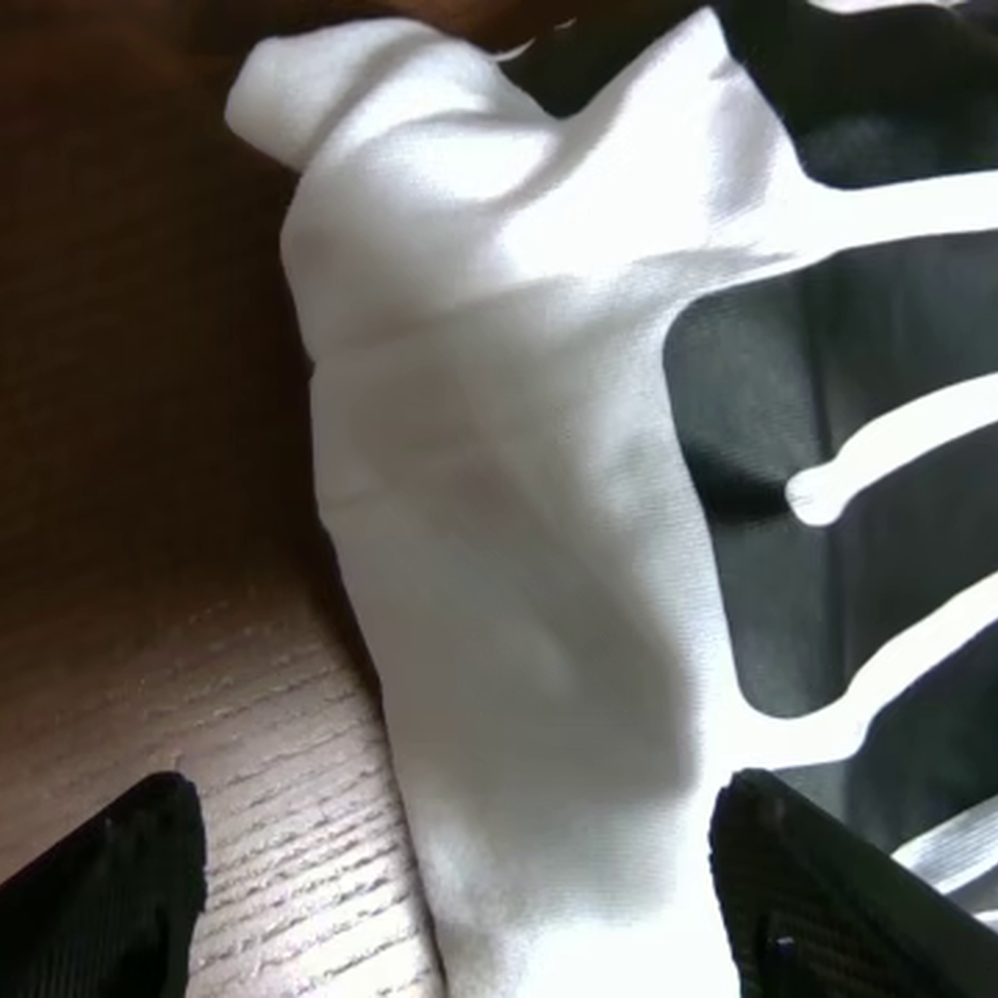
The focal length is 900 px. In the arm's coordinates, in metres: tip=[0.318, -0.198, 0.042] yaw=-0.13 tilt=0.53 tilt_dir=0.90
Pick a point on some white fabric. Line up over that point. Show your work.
White fabric: at (505, 237)
Spot straight below the gripper: (380, 727)
Gap right in the image: about 0.008 m
Gap up in the image: about 0.063 m
Image right, in the arm's axes = (cos(yaw), sin(yaw)) = (cos(-0.13), sin(-0.13)) = (0.992, -0.130)
Image up, in the arm's axes = (-sin(yaw), cos(yaw)) = (0.130, 0.992)
Move = gap right * image right + gap up * image up = 0.008 * (0.992, -0.130) + 0.063 * (0.130, 0.992) = (0.016, 0.061) m
New position = tip + move = (0.318, -0.198) + (0.016, 0.061) = (0.334, -0.137) m
Distance to move = sqrt(0.016^2 + 0.061^2) = 0.063 m
Lined up already (within 0.02 m)? 0.063 >= 0.02, so no
